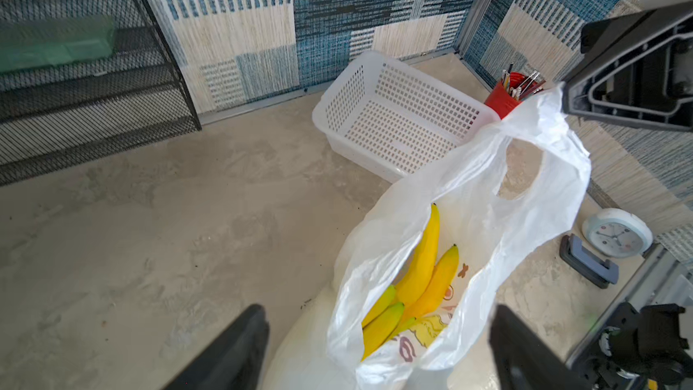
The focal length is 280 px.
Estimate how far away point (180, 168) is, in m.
0.528
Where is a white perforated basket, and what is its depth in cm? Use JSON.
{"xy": [392, 118], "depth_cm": 70.1}
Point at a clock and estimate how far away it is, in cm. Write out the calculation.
Pixel: (617, 233)
Endpoints: (600, 251), (634, 215)
Size in pixels = √((634 − 600)² + (251 − 215)²) = 50 px
Actual size ≈ 10.3 cm
Distance = focal length × actual size / size in pixels = 280 × 10.3 / 50 = 57.7 cm
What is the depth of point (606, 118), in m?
0.155
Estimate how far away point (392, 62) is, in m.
0.656
